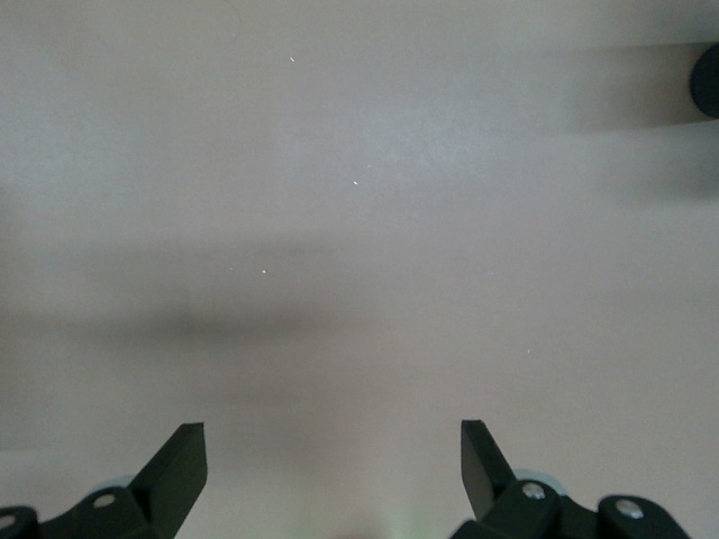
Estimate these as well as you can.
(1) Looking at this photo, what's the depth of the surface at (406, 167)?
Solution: 56.7cm
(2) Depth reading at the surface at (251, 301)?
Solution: 59.9cm
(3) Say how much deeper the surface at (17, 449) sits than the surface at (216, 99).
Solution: 8.6cm
